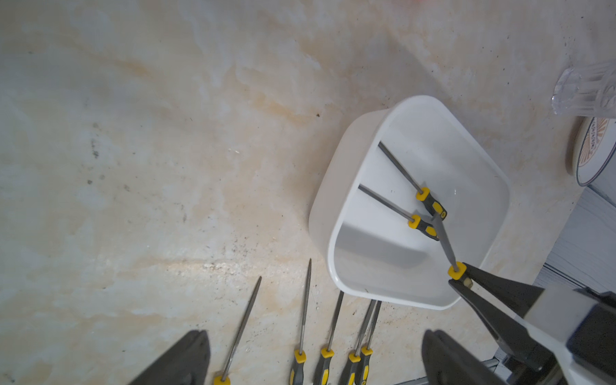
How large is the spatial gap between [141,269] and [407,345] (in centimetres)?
41.9

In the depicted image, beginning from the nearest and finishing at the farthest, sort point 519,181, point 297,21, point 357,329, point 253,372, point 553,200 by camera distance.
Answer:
point 297,21 < point 253,372 < point 357,329 < point 519,181 < point 553,200

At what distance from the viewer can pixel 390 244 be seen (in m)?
0.295

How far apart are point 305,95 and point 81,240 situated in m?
0.193

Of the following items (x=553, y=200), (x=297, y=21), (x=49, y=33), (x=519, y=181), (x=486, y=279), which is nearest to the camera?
(x=49, y=33)

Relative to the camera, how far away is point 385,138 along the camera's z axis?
0.801 ft

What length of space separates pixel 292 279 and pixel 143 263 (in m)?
0.136

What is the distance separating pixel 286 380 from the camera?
0.281 metres

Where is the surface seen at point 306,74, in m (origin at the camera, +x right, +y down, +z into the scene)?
(-0.001, -0.091, 0.196)

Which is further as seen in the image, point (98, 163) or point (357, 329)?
point (357, 329)

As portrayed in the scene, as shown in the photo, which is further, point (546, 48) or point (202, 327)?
point (546, 48)

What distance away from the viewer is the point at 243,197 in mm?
199

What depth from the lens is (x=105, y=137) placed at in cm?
14.9

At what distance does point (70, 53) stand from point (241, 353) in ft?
0.879

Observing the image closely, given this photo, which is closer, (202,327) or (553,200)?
(202,327)

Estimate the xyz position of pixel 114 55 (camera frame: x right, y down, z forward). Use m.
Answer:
(-0.117, -0.077, 0.142)

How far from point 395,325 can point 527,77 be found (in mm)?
393

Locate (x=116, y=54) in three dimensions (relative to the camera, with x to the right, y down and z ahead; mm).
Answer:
(-116, -78, 142)

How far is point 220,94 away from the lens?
0.172 metres

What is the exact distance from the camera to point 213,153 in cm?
18.0

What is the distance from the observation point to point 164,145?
0.164 m

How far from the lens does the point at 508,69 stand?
1.025ft

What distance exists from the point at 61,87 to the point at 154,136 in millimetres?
49
